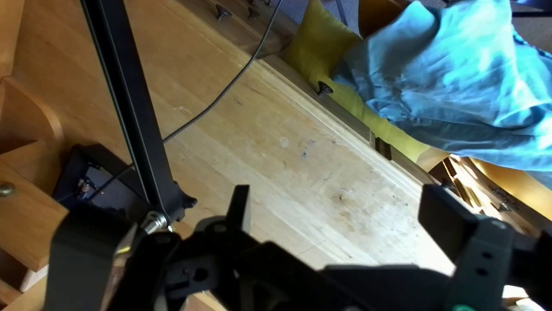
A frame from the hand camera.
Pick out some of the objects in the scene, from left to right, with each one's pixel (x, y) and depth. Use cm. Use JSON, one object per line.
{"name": "wooden drawer", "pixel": [29, 218], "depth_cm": 41.5}
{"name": "wooden drawer", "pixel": [246, 33], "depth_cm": 58.3}
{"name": "yellow pillow", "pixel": [321, 41], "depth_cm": 68.0}

